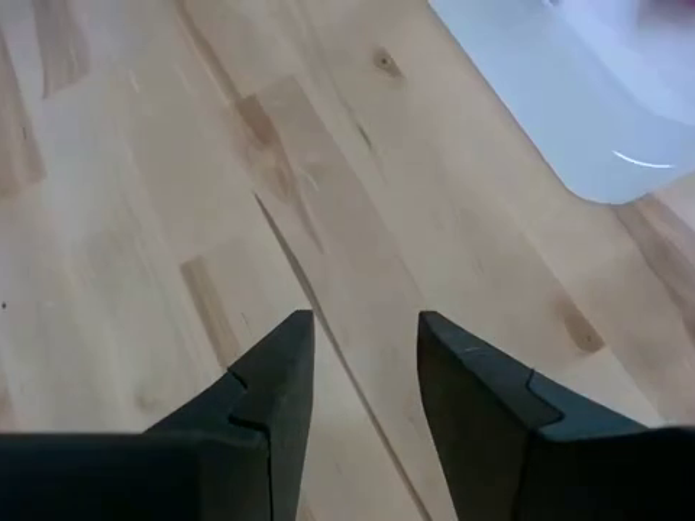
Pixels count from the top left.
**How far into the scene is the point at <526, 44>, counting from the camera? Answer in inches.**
8

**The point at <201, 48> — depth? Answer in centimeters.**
24

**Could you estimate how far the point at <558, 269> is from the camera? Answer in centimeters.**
18

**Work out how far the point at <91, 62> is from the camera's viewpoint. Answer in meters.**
0.25

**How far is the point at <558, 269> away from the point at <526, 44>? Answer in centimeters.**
11

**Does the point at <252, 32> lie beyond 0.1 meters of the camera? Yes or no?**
Yes

